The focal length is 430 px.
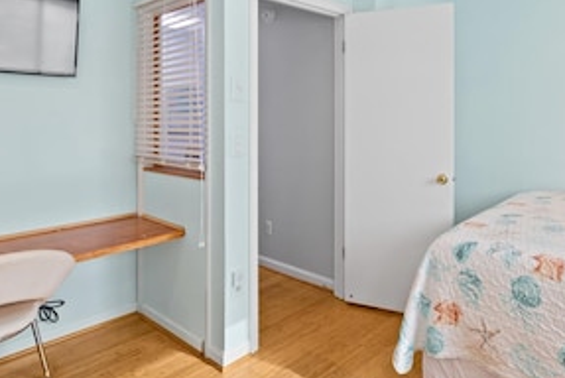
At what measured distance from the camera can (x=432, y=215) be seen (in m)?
2.71

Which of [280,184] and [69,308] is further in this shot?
[280,184]

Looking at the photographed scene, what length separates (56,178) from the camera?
2.90 m

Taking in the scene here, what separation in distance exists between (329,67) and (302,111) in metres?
0.46

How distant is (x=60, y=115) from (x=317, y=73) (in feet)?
5.66

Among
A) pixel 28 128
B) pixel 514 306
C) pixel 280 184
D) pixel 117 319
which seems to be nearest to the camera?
pixel 514 306

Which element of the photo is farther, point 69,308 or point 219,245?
point 69,308

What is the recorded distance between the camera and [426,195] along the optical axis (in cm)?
271

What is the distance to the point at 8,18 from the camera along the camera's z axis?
2508mm

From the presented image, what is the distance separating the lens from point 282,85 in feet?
11.9

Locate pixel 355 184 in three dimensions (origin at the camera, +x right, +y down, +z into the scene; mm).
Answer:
(539, -64, 2985)

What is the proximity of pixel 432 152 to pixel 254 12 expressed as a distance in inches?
55.1

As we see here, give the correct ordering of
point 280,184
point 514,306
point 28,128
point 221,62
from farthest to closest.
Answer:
point 280,184
point 28,128
point 221,62
point 514,306

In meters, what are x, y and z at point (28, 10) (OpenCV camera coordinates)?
(-1.38, -1.04, 2.56)

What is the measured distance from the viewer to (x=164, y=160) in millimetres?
2890

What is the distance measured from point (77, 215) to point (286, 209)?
1.53 m

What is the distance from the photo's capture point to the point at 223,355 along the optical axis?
2.59m

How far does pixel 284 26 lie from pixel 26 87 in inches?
71.2

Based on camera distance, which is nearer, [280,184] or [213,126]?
[213,126]

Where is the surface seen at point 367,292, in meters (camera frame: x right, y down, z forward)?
(0.63, 0.67, 3.08)

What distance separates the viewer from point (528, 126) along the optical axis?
289cm

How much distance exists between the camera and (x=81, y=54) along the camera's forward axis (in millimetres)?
2844

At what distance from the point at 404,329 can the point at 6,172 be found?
2312 millimetres
